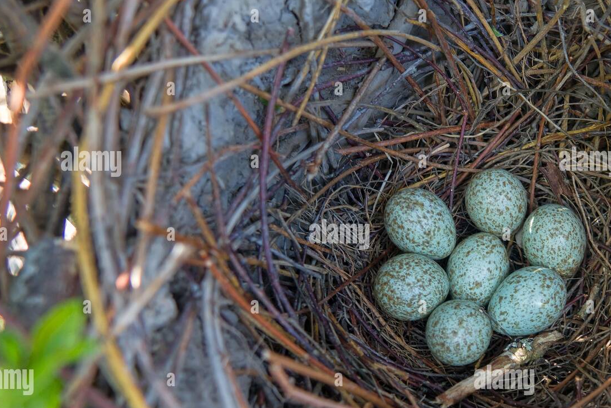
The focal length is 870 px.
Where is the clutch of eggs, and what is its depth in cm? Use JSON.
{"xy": [477, 265], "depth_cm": 34.2}
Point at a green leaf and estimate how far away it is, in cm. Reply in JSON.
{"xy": [60, 329], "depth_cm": 23.0}
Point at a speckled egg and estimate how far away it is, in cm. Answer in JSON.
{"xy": [527, 301], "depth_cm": 33.0}
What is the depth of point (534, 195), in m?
0.36
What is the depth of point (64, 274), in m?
0.25
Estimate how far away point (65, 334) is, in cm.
22.9
